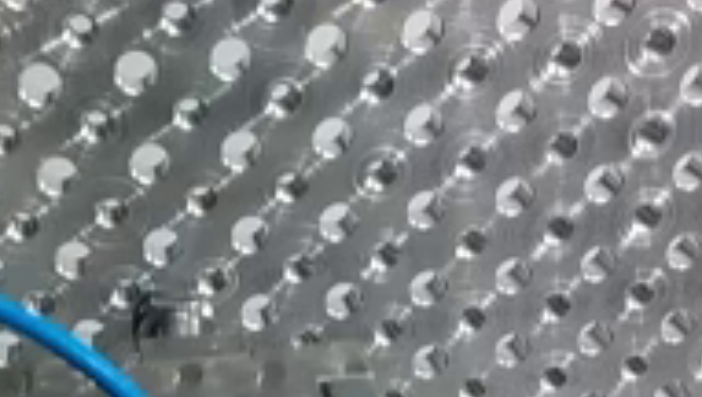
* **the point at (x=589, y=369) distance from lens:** 28 centimetres.
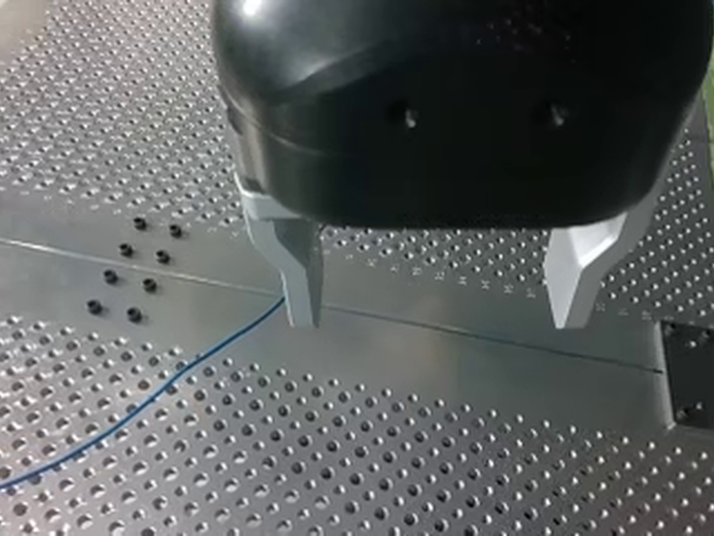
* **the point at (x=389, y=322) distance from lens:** 54 centimetres.
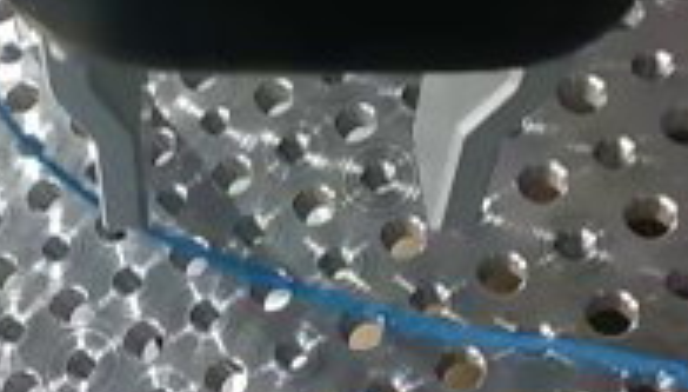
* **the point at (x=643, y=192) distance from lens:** 21 centimetres.
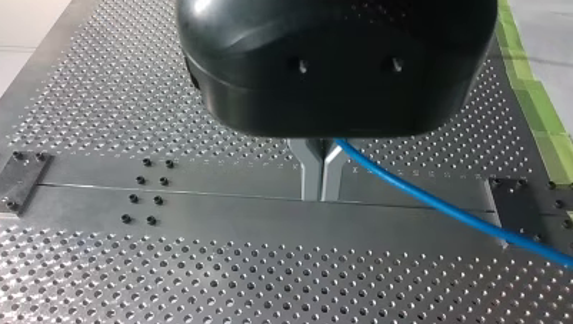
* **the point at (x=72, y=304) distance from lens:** 45 centimetres.
